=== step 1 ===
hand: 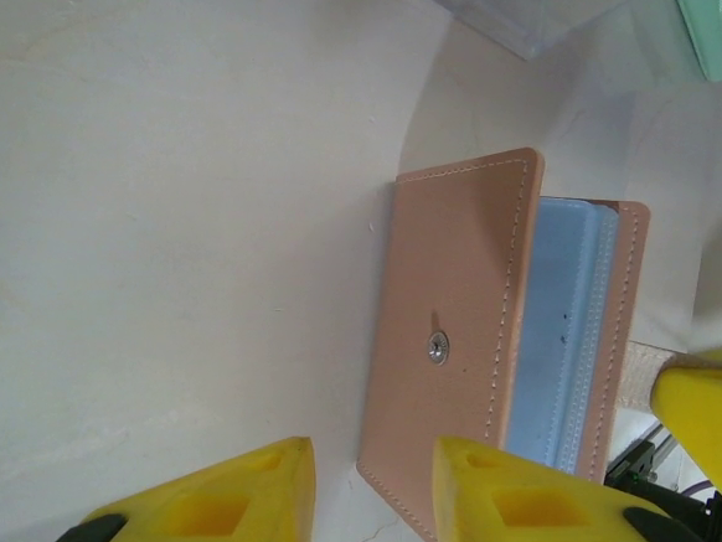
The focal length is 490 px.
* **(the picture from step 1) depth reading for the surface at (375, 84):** 16.0 centimeters
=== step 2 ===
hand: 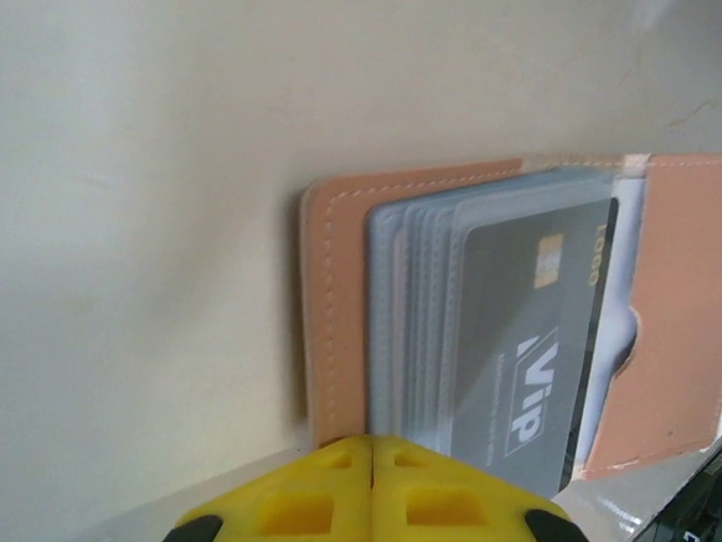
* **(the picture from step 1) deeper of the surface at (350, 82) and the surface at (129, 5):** the surface at (350, 82)
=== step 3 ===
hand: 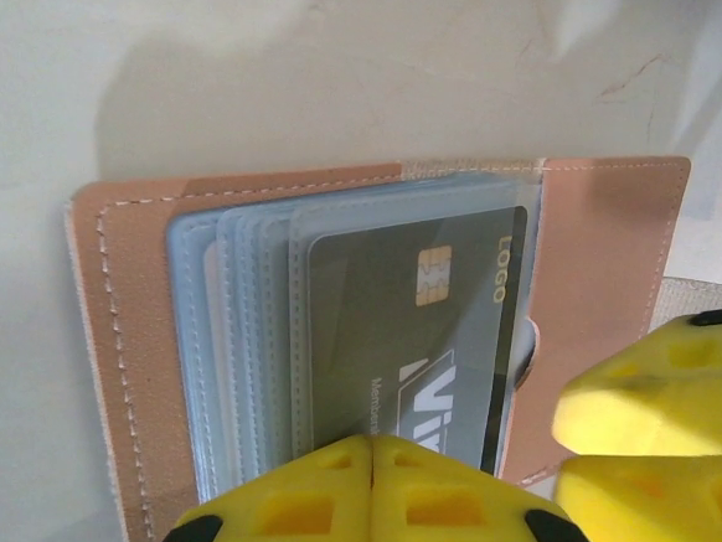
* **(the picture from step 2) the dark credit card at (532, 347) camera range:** 10.8 centimeters
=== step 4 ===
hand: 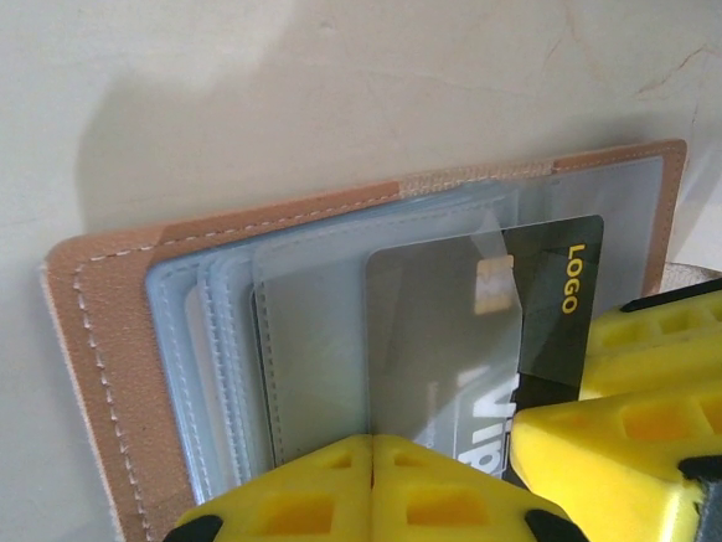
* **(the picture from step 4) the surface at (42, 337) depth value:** 6.7 centimeters
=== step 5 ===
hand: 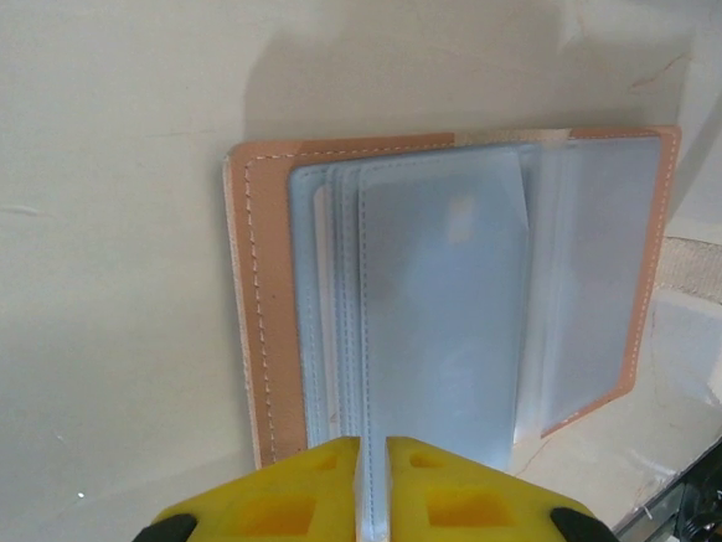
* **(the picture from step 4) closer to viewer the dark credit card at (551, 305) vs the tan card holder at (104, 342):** the tan card holder
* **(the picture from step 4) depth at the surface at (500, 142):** 10.7 centimeters
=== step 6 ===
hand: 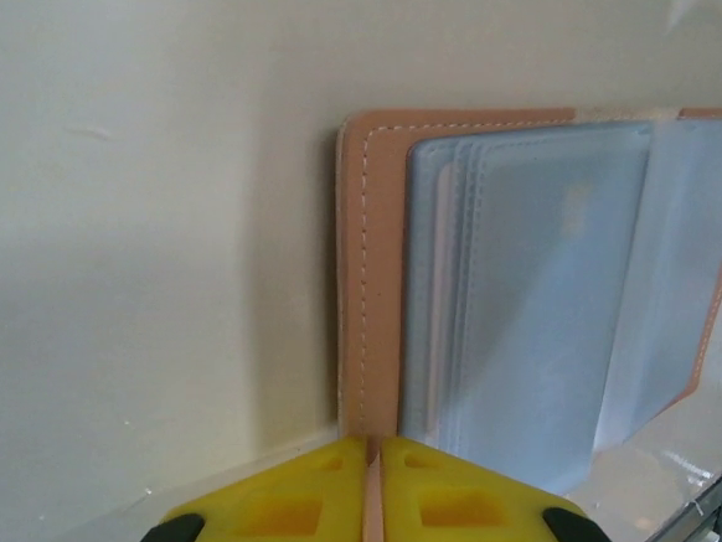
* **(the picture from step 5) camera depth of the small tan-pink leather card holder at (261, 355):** 10.0 centimeters
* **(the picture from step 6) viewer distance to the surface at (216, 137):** 6.6 centimeters
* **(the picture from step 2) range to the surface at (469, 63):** 9.5 centimeters
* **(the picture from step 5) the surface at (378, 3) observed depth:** 10.2 centimeters
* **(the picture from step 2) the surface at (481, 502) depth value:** 6.7 centimeters
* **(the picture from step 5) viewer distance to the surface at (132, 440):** 9.4 centimeters
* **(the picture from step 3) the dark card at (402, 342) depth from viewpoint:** 9.2 centimeters
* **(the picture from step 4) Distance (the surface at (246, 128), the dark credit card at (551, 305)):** 7.2 centimeters
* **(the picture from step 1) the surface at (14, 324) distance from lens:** 9.8 centimeters
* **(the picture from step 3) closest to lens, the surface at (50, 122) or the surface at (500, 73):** the surface at (50, 122)
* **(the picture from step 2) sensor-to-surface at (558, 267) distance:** 10.7 centimeters
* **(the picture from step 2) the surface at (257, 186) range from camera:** 7.3 centimeters
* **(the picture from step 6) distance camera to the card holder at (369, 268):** 7.9 centimeters
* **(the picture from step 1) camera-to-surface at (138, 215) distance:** 11.2 centimeters
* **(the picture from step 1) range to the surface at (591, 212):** 13.6 centimeters
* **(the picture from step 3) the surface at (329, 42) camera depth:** 8.3 centimeters
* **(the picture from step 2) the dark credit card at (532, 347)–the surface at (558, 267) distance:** 1.9 centimeters
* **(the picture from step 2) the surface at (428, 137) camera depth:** 9.2 centimeters
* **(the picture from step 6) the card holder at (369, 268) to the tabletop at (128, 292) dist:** 3.5 centimeters
